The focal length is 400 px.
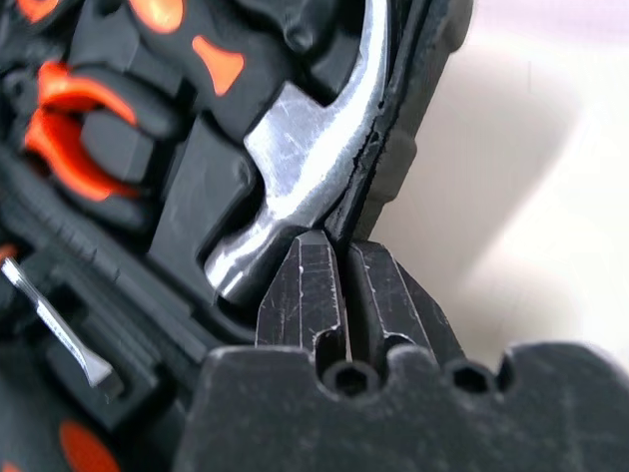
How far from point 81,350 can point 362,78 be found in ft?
0.416

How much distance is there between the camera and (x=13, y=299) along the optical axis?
0.479 feet

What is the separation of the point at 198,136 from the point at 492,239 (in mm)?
110

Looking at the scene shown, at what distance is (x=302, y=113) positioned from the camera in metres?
0.105

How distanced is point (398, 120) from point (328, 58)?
0.031 meters

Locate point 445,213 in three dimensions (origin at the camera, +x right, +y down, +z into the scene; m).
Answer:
(0.051, -0.009, 0.153)

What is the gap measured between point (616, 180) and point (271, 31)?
13.2 cm

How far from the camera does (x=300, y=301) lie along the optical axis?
0.071 m

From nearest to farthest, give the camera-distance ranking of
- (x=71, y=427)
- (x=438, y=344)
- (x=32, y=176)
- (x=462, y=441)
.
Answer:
(x=462, y=441) < (x=438, y=344) < (x=71, y=427) < (x=32, y=176)

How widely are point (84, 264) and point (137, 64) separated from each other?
0.079m

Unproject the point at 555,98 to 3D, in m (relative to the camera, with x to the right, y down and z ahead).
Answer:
(0.103, -0.059, 0.168)

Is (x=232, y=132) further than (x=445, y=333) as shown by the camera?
Yes

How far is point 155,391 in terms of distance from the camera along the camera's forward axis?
126 mm

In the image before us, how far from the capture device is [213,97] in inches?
5.00

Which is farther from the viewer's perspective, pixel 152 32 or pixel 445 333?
pixel 152 32

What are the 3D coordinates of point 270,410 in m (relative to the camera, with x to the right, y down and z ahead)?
(-0.005, 0.020, 0.045)

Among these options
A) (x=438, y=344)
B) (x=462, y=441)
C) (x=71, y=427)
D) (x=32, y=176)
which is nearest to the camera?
(x=462, y=441)

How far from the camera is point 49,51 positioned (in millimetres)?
185

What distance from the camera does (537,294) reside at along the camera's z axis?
13.1cm

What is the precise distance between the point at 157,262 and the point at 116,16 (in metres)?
0.101

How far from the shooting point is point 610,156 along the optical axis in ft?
0.489

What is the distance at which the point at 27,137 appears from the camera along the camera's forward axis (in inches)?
7.00
